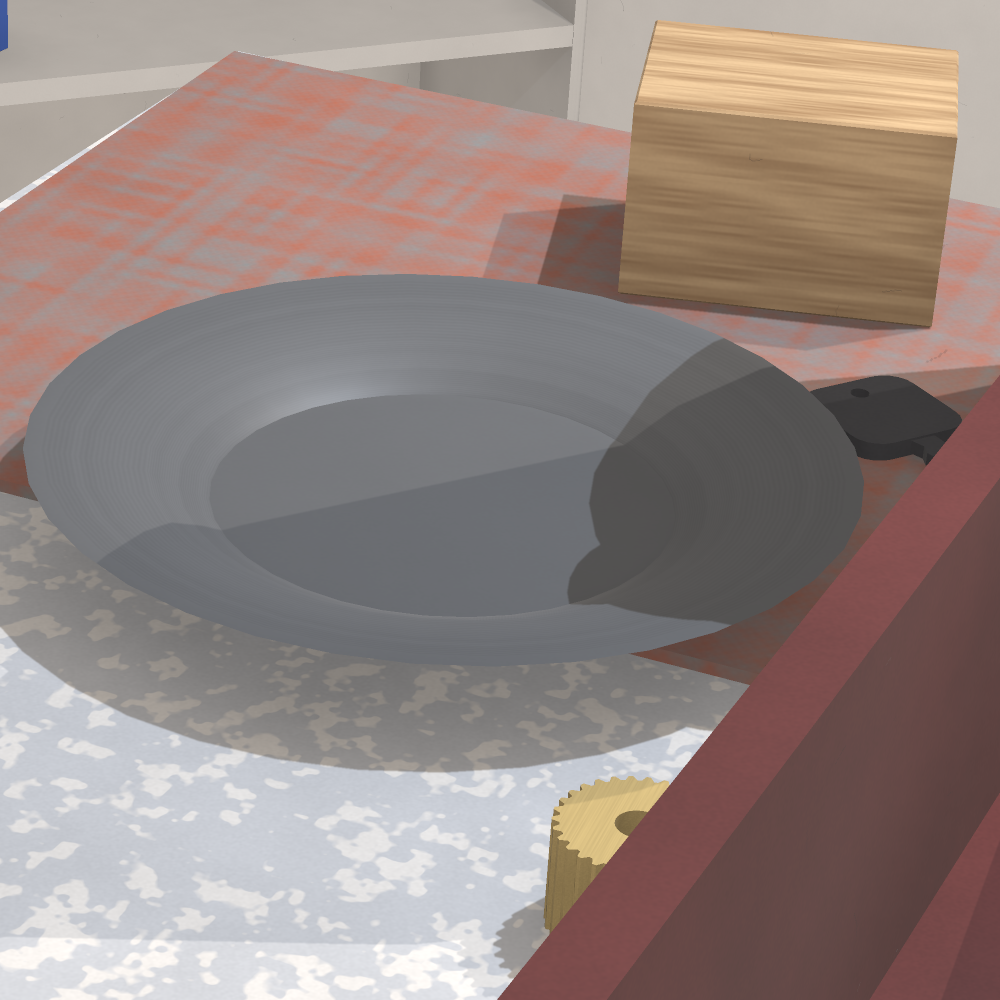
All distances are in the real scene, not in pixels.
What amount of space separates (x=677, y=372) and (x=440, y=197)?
0.390ft

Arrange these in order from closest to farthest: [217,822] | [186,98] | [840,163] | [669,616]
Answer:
[217,822], [669,616], [840,163], [186,98]

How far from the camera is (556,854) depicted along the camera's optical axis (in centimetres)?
48.1

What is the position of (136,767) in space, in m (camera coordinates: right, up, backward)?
(-0.059, -0.043, -0.523)

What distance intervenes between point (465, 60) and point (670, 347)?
140.8 centimetres

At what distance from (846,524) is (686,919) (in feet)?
0.700

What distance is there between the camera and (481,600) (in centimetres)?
56.4

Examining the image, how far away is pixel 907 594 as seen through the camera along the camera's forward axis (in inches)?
16.93

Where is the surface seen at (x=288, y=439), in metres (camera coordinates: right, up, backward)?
(-0.040, 0.011, -0.613)

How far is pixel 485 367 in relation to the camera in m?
0.637

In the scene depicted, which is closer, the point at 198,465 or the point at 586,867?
the point at 586,867

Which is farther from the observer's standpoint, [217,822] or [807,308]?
[807,308]

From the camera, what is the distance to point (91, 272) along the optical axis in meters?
0.683

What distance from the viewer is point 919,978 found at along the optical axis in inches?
18.73

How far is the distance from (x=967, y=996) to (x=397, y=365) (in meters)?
0.211

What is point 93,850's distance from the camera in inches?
19.74

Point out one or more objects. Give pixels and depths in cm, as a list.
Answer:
- block (790, 173): 67.2 cm

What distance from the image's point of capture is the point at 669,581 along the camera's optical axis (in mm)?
562
